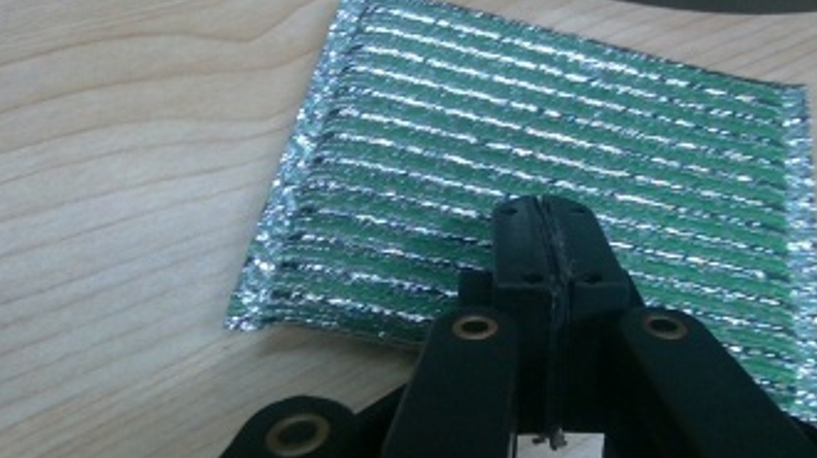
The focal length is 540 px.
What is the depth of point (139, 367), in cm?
11.1
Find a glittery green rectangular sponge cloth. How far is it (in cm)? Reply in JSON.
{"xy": [471, 107], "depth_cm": 14.2}
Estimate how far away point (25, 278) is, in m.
0.11
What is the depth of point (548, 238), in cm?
9.5
